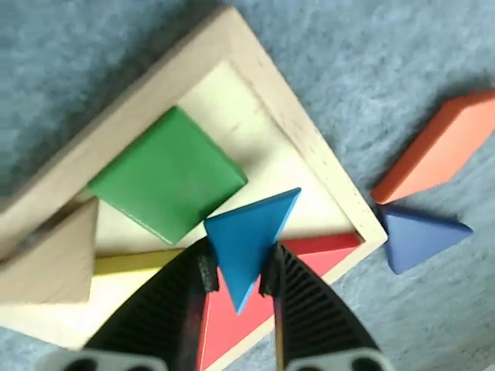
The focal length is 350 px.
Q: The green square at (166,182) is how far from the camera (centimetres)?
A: 10.1 centimetres
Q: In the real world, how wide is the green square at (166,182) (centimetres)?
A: 3.3 centimetres
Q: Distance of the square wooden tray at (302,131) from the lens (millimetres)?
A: 112 millimetres
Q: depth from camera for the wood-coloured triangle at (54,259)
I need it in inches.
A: 3.9 inches
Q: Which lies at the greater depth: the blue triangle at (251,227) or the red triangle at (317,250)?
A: the red triangle
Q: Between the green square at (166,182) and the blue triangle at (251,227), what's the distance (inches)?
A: 1.2 inches
